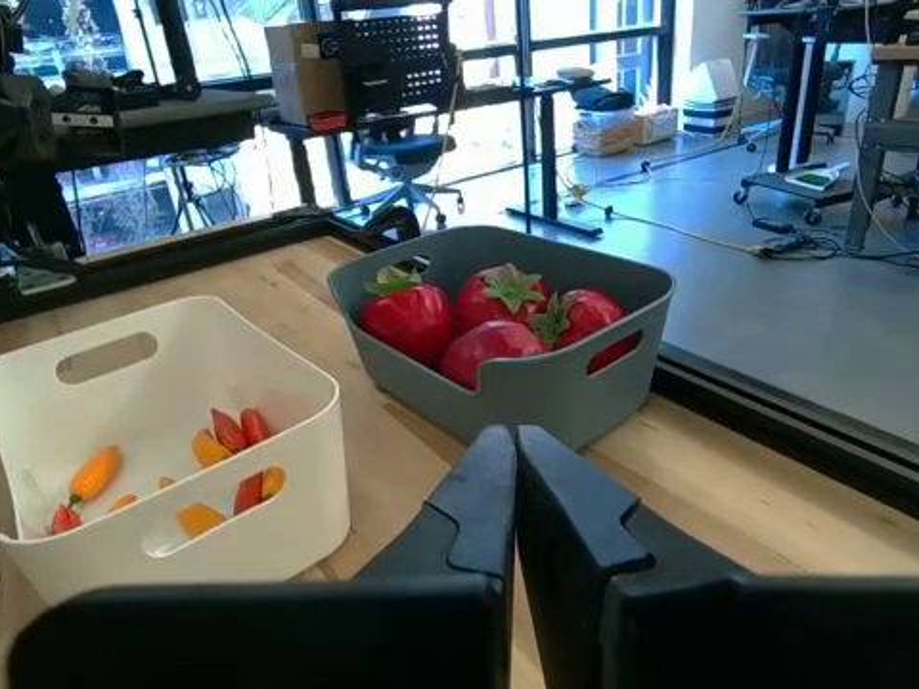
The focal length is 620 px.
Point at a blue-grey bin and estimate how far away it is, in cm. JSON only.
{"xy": [538, 391], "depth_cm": 30.3}
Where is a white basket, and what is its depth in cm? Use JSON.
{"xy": [219, 366], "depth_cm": 40.5}
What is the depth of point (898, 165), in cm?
314.1
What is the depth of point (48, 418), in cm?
36.3
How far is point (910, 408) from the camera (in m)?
1.81
